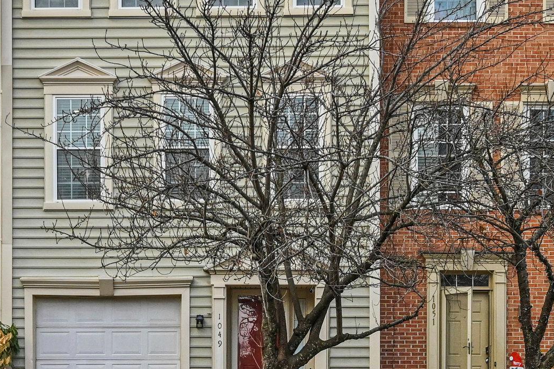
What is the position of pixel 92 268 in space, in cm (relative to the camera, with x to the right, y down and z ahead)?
(-294, 133, 1628)

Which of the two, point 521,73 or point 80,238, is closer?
point 80,238

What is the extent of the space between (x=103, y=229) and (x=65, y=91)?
2.30 metres

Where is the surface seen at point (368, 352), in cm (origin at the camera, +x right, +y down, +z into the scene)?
(143, 264, 1624)

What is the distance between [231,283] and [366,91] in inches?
227

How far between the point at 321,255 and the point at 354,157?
1139 millimetres

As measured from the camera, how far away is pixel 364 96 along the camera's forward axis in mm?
11754

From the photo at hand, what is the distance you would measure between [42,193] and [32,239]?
748 mm

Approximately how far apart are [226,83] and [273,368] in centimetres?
436

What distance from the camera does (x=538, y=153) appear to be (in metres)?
12.0

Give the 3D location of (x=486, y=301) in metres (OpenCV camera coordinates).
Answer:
(3.38, 1.90, 16.84)

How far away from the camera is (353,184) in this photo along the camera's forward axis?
459 inches

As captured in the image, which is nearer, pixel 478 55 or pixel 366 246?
pixel 366 246

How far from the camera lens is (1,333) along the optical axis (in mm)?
15640

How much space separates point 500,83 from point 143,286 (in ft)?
21.6

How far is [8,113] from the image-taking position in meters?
16.1

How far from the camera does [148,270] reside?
16255mm

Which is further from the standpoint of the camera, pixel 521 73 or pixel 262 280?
pixel 521 73

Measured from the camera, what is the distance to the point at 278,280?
42.3 ft

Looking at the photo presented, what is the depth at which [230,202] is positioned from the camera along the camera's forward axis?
11331 millimetres

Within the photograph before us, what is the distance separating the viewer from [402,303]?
54.0 feet
